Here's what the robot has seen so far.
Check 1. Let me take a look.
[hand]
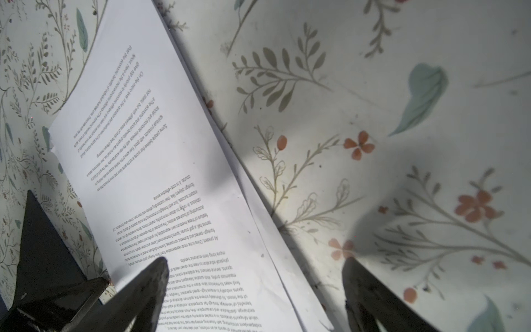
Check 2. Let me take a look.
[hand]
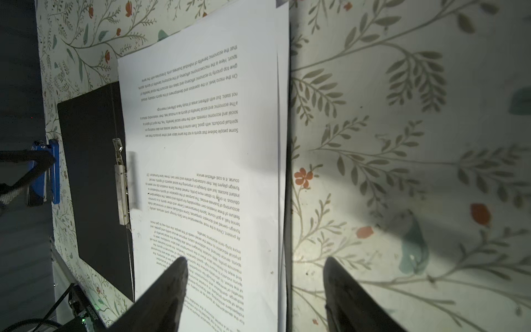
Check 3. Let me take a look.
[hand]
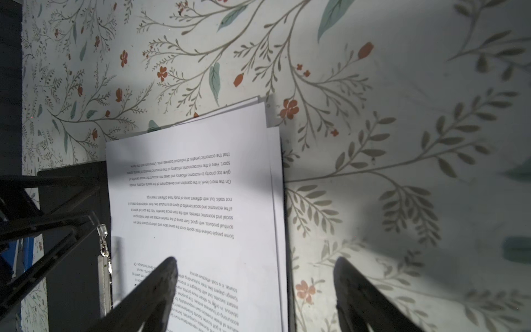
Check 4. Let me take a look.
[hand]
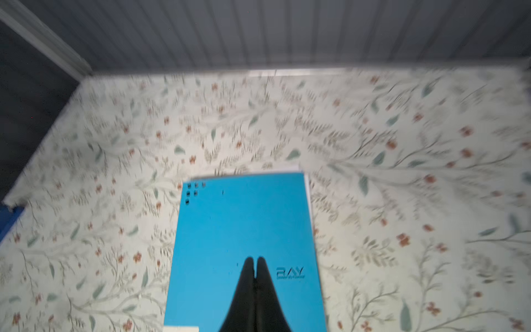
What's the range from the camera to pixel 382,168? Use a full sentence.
The range from the camera to pixel 382,168 is 32.1 cm.
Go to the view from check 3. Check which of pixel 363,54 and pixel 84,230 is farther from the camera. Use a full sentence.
Given pixel 363,54 and pixel 84,230, the farther one from the lens is pixel 84,230.
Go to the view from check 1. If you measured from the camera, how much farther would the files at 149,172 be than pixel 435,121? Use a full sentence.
Along the depth axis, the files at 149,172 lie beyond pixel 435,121 by 8.1 cm.
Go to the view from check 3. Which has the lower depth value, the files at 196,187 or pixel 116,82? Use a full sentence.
Looking at the files at 196,187 and pixel 116,82, what sits nearer the lens is the files at 196,187.
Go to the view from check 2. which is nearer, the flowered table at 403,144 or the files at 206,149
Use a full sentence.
Between the flowered table at 403,144 and the files at 206,149, the one more in the foreground is the flowered table.
